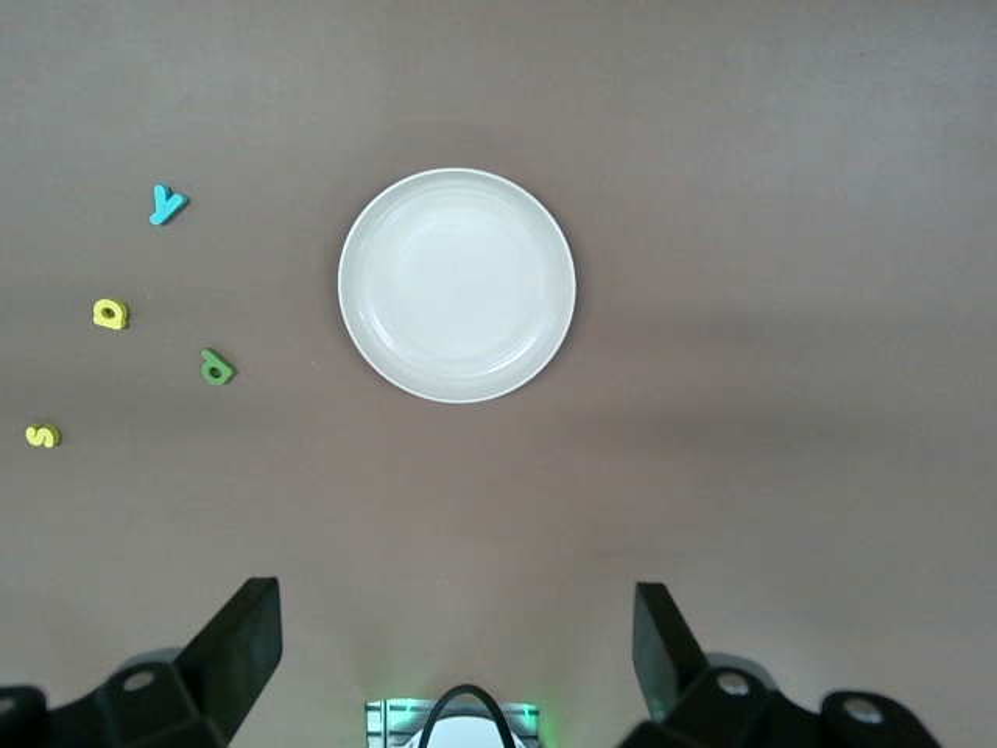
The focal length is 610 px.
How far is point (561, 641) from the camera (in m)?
0.651
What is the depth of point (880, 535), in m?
0.614
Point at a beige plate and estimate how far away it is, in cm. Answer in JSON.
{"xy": [457, 284], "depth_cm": 52.5}
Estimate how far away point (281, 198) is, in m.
0.504
